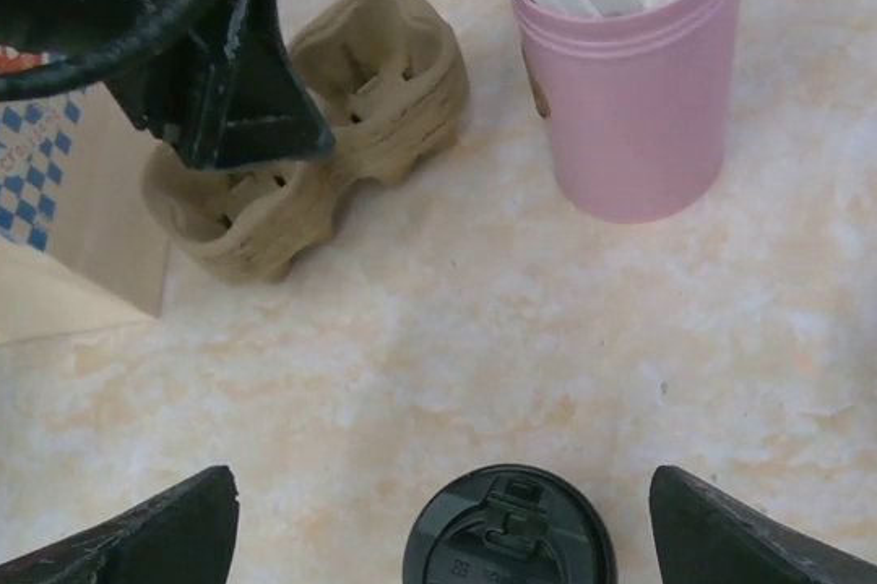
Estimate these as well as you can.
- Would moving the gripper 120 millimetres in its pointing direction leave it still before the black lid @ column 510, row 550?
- No
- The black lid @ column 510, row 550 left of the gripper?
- No
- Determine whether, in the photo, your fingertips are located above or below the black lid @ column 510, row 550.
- Above
